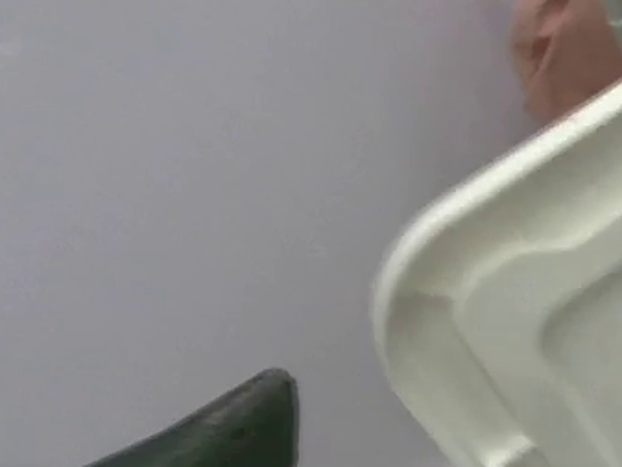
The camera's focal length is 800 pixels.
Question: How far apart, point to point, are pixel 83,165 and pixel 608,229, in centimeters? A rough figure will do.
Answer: I get 45cm.

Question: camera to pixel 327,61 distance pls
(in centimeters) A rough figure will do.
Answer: Roughly 61cm.

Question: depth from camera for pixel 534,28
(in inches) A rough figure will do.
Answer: About 21in from the camera.

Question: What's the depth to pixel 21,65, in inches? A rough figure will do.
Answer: Roughly 21in from the viewpoint.

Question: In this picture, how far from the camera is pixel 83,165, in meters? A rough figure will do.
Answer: About 0.58m from the camera.

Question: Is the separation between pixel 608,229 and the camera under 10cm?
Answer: No

